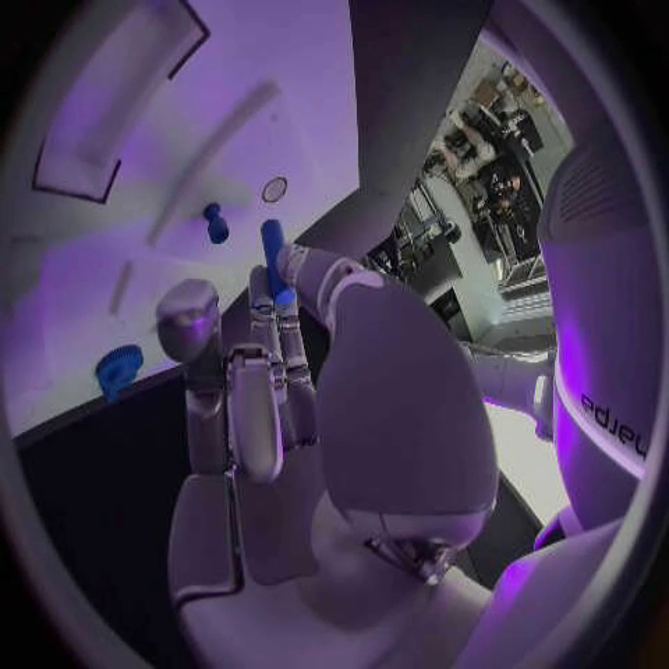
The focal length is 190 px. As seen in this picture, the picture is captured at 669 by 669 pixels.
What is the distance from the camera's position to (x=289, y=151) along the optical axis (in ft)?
0.355

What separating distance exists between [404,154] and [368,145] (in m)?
0.087

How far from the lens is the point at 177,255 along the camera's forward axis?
0.361ft

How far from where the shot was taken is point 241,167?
0.093 meters

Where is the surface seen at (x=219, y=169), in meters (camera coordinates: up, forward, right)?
(0.076, 0.082, -0.064)

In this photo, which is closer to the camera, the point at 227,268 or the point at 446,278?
the point at 227,268

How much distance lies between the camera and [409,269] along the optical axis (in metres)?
1.349

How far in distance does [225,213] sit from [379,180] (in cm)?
21.5

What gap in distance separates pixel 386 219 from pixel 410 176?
0.144 meters

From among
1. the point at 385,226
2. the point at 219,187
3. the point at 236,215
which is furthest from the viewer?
the point at 385,226

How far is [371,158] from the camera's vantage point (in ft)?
0.571

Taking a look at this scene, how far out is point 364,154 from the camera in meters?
0.162

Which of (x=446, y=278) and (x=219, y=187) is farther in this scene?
(x=446, y=278)

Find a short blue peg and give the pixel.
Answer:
(272,259)

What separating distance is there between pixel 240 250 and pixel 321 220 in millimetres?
116

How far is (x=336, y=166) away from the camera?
15.4 cm

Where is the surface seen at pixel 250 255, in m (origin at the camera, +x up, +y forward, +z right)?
(0.067, 0.188, -0.087)

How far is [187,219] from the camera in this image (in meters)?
0.092
